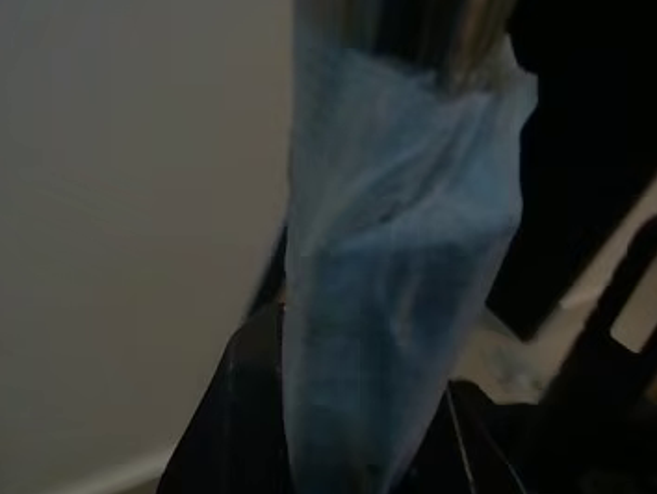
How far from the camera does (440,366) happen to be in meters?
0.061

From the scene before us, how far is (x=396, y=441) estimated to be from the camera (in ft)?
0.206

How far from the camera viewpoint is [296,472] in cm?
6.6

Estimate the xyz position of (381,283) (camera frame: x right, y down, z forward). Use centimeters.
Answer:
(0.4, 0.3, 5.7)

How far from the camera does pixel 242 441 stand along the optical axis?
0.068 m

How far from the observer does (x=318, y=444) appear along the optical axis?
0.207 ft

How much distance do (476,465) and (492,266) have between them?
23 millimetres

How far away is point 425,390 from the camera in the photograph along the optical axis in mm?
61

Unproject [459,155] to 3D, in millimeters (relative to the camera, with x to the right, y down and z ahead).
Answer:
(10, -7, 58)

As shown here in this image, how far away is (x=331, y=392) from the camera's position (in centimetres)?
6.1

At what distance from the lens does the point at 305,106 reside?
6.0cm

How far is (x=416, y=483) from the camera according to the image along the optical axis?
2.74 inches

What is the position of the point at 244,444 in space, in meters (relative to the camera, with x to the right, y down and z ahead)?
(-0.008, 0.018, 0.068)

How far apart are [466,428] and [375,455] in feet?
0.053
